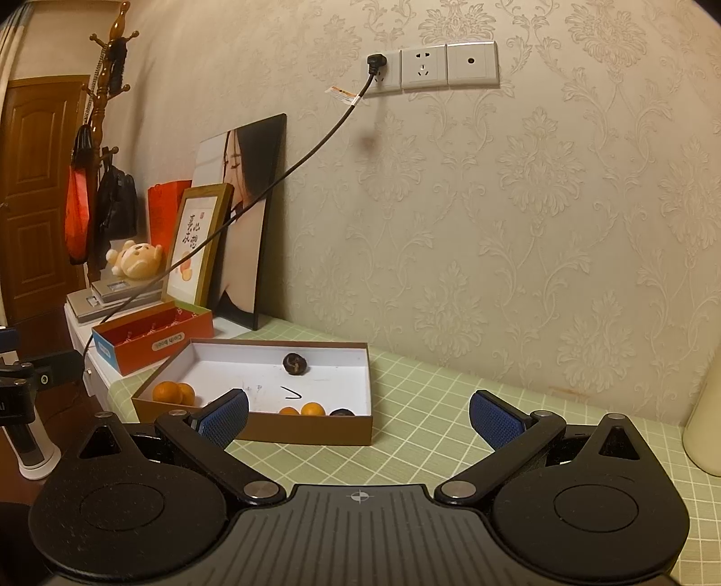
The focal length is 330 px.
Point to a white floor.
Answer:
(361, 361)

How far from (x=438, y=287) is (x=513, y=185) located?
0.217m

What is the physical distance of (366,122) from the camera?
0.563 meters

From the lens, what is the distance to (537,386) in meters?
0.507

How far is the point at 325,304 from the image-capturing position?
73.4 cm

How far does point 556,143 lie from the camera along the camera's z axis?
395 millimetres

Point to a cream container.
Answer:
(705, 428)

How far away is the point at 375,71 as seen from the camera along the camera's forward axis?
49.2 centimetres

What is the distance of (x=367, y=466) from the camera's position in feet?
1.169

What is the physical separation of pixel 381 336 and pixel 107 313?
2.562 feet

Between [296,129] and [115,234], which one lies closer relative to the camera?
[296,129]

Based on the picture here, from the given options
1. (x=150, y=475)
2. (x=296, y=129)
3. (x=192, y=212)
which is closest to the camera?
(x=150, y=475)

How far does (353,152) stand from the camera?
59.7cm

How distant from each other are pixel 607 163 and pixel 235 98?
88.3 cm

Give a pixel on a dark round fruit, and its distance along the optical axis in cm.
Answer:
(294, 363), 54.4 cm

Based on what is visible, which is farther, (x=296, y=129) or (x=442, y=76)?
(x=296, y=129)

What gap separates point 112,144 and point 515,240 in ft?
7.085

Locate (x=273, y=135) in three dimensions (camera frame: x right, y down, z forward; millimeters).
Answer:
(-195, -400, 674)

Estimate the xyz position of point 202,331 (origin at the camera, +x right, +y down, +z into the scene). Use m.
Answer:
(-0.332, 0.042, 0.659)

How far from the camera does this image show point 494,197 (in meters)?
0.479
